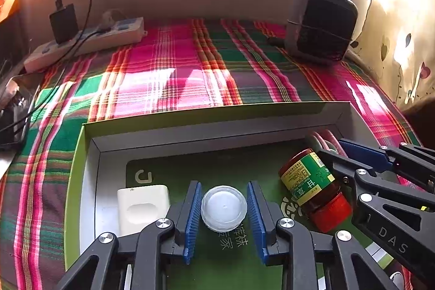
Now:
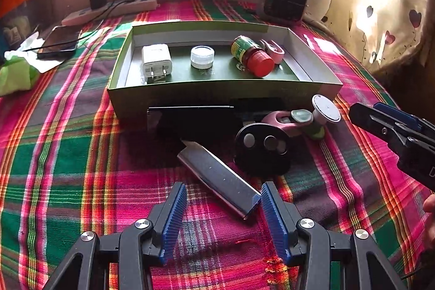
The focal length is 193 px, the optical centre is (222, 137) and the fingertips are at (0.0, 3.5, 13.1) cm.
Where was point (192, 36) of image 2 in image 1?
[201, 131]
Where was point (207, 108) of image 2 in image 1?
out of view
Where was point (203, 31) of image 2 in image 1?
[219, 125]
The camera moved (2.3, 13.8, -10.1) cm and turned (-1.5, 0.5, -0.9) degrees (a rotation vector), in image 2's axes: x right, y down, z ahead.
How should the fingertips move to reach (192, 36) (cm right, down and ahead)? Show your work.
Same point in image 1: (201, 131)
Lens distortion: too large to triangulate
Estimated depth ≈ 24.6 cm
Right of the camera ≈ -4.3 cm
Down from the camera ≈ -14.5 cm
Offset = (right, down, depth) − fingertips = (-4.3, -14.5, 24.6) − (0.0, 3.5, 13.1) = (-4.3, -18.0, 11.5) cm
Is that point where the fingertips would close? no
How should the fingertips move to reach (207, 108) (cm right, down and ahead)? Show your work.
Same point in image 1: out of view, so can't triangulate
Estimated depth ≈ 14.3 cm
Right of the camera = (x − centre x) × depth ÷ focal length = (207 − 222) × 14.3 ÷ 193 = -1.1 cm
Down from the camera = (y − centre y) × depth ÷ focal length = (108 − 137) × 14.3 ÷ 193 = -2.1 cm
Offset = (right, down, depth) − fingertips = (-1.1, -2.1, 14.3) − (0.0, 3.5, 13.1) = (-1.1, -5.6, 1.2) cm
Is that point where the fingertips would close? no
